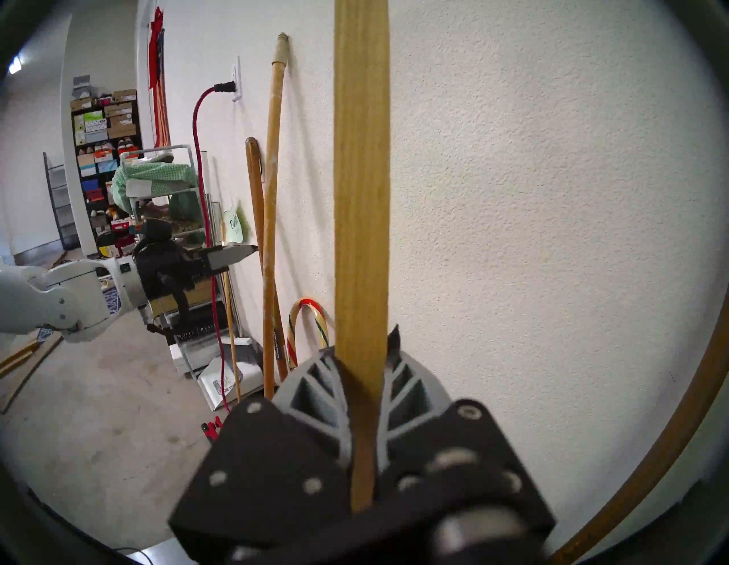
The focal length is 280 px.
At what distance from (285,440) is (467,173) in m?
0.36

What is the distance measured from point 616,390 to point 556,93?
339mm

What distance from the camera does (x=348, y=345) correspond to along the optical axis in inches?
4.29

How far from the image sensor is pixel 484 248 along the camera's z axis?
0.35 meters

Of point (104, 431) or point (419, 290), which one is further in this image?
point (104, 431)

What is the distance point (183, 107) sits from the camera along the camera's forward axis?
44.76 inches

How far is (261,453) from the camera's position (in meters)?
0.06

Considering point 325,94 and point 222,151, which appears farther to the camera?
point 222,151

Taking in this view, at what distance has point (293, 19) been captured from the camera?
470 millimetres

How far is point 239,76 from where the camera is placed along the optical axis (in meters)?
0.68

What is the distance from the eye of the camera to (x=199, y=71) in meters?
0.90

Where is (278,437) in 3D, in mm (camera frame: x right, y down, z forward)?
(-21, 41, 66)

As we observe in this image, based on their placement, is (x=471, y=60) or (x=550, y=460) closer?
(x=471, y=60)

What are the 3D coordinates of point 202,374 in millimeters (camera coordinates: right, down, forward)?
(-796, 494, 1313)

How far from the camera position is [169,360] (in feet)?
4.82

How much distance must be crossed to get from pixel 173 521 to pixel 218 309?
1.41m

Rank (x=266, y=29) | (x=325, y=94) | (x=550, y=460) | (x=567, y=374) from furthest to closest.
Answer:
(x=266, y=29)
(x=325, y=94)
(x=550, y=460)
(x=567, y=374)

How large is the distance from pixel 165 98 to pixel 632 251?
2080 millimetres

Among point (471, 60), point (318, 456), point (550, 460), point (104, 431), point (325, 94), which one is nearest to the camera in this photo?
point (318, 456)

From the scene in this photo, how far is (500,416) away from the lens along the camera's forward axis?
0.40m

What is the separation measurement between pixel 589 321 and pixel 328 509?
0.35m

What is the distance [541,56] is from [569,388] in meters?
0.39

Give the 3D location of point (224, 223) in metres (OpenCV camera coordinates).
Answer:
(-0.538, -0.211, 1.061)
